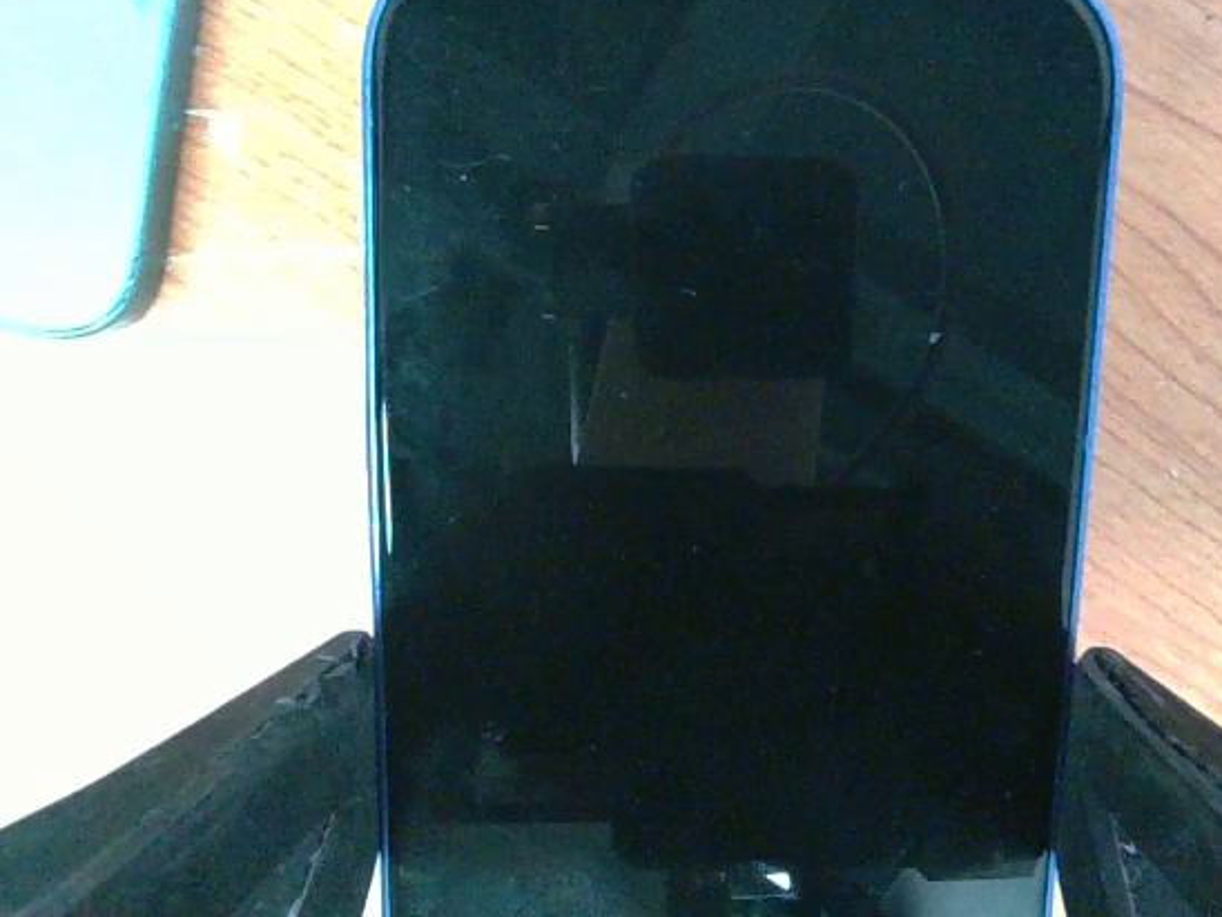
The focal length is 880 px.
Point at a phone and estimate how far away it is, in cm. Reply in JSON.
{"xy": [741, 219], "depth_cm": 8.1}
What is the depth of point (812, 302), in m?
0.08
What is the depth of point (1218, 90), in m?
0.15
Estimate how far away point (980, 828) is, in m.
0.09
